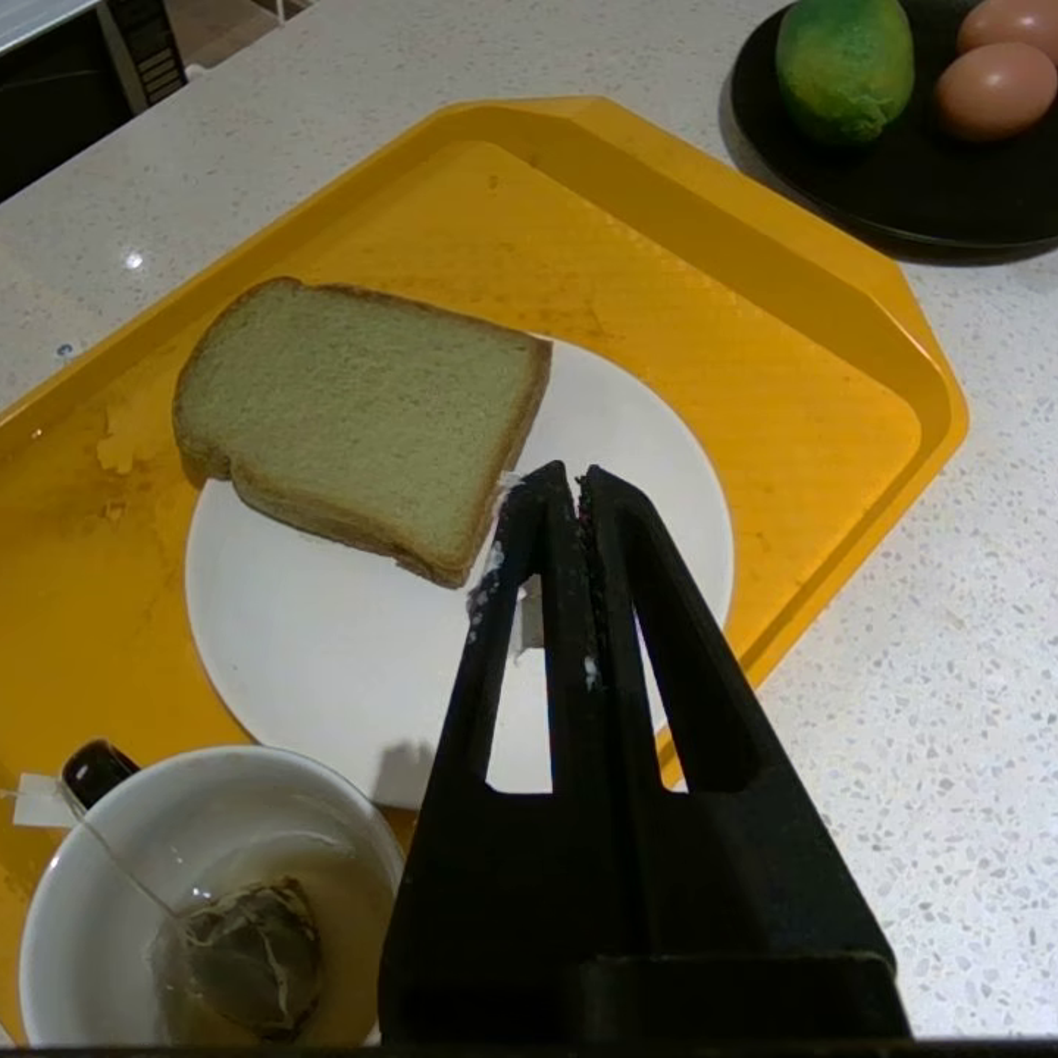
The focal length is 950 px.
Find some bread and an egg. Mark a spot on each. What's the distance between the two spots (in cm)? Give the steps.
Bread: pixel (357, 394), depth ≈ 37.8 cm
Egg: pixel (997, 85), depth ≈ 45.2 cm
Gap in the image plane ≈ 34.1 cm
Depth gap = 45.2 - 37.8 = 7.4 cm
Distance = √(gap in the image plane² + depth gap²) = √(34.1² + 7.4²) = 34.9 cm
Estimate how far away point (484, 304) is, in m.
0.441
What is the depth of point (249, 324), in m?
0.382
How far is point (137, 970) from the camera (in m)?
0.259
